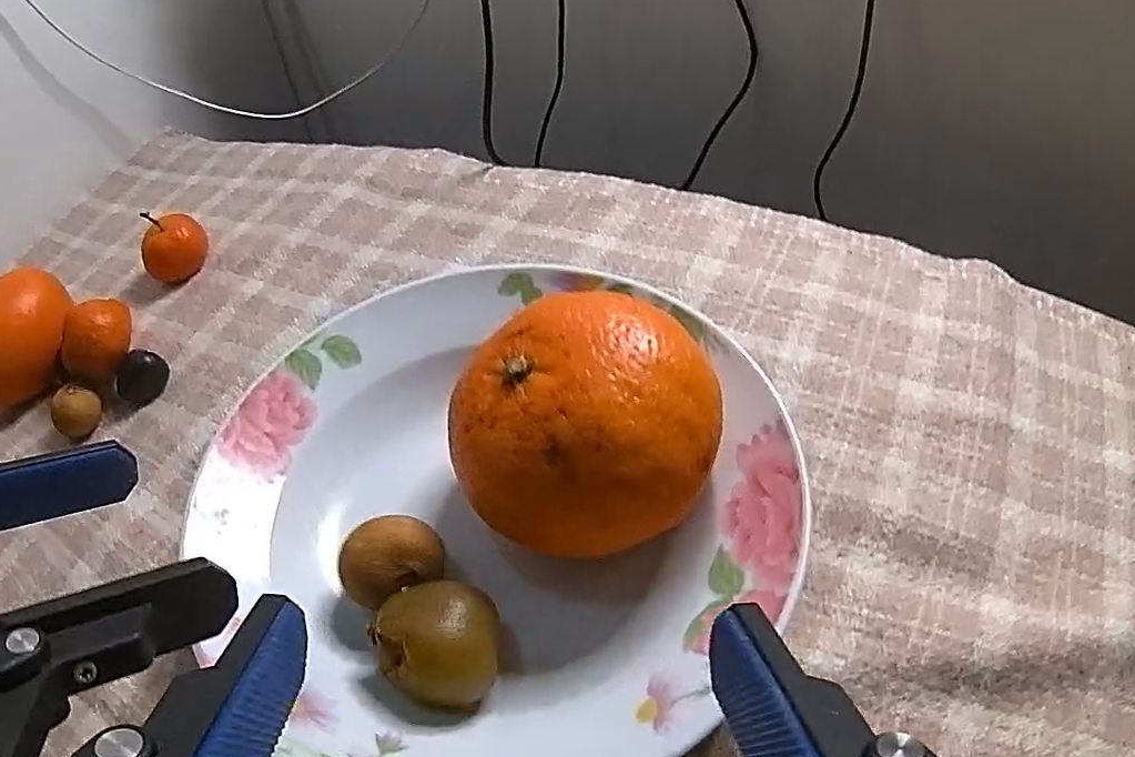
Would cropping away the right half of the photo leave the part of the white floral plate at (x=334, y=440) in it?
Answer:
yes
If the arm slides the large orange at (x=587, y=410) to the right in the image, does that move it away from or toward the small brown fruit at (x=396, y=551)?
Answer:
away from
If the screen darkens row by row starting at the top, which of the large orange at (x=587, y=410) or the small brown fruit at (x=396, y=551) goes dark first?
Answer:
the large orange
Taking image rows numbered from the top, is the row of the large orange at (x=587, y=410) minus the row of the small brown fruit at (x=396, y=551) positive or negative?
Answer:
negative
